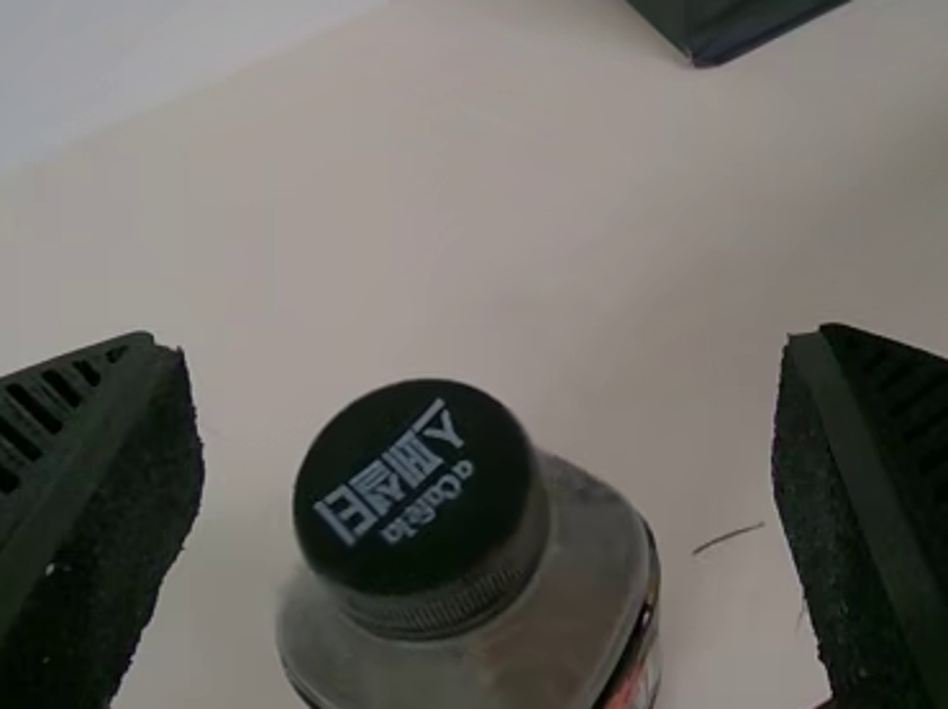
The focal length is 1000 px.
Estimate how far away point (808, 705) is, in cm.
28.3
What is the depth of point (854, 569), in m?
0.091
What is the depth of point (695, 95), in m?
0.436
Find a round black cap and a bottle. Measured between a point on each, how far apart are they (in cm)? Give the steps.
Round black cap: pixel (418, 502), depth ≈ 15.2 cm
Bottle: pixel (470, 610), depth ≈ 15.2 cm
Gap in the image plane ≈ 1.8 cm
Depth gap = 15.2 - 15.2 = 0.0 cm
Straight-line distance = sqrt(gap in the image plane^2 + depth gap^2) = sqrt(1.8^2 + 0.0^2) = 1.8 cm
